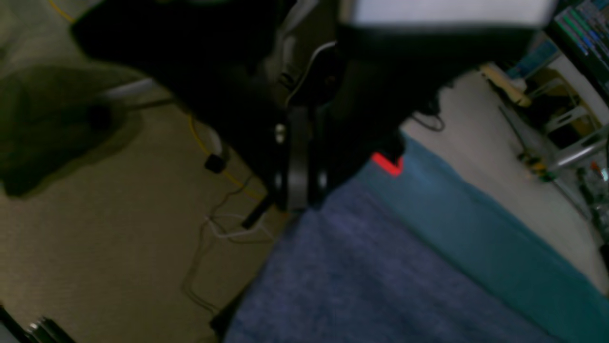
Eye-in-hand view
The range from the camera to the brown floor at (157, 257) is 30.3 inches.
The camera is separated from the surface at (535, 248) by 12.8 inches.
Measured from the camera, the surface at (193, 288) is 30.2 inches away.
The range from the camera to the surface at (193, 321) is 28.8 inches.
